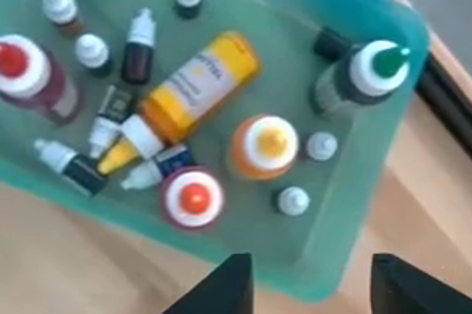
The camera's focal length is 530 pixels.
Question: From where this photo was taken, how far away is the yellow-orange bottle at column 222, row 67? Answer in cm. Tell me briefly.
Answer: Somewhere near 33.1 centimeters.

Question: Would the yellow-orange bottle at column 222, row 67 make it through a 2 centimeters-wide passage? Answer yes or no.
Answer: no

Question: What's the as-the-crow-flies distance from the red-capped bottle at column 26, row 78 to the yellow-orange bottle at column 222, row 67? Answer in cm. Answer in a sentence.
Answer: My estimate is 12.0 centimeters.

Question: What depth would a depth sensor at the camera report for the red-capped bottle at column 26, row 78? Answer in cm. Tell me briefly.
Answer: Depth: 24.9 centimeters.

